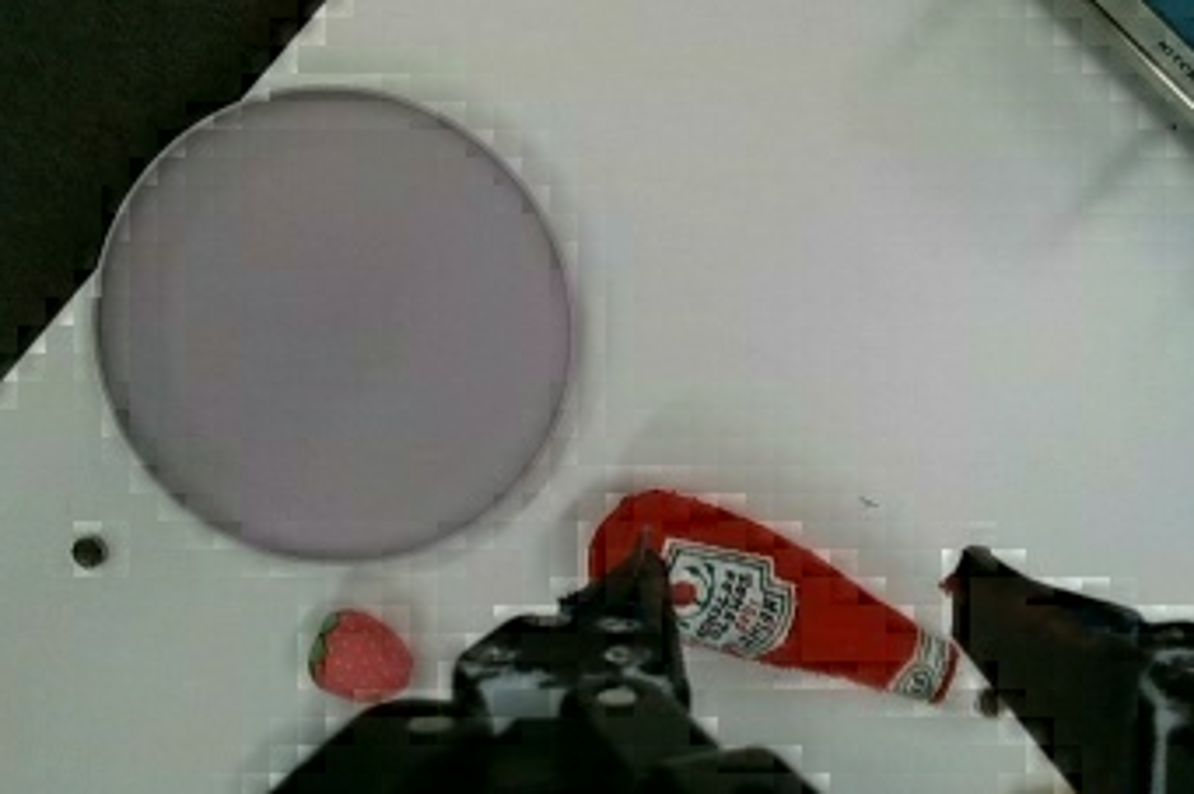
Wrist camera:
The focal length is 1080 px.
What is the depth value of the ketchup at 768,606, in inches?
21.3 in

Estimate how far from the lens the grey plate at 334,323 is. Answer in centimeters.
55.2 cm

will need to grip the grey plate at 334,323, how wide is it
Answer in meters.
0.239 m

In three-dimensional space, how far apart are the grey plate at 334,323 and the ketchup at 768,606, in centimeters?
26.2 cm

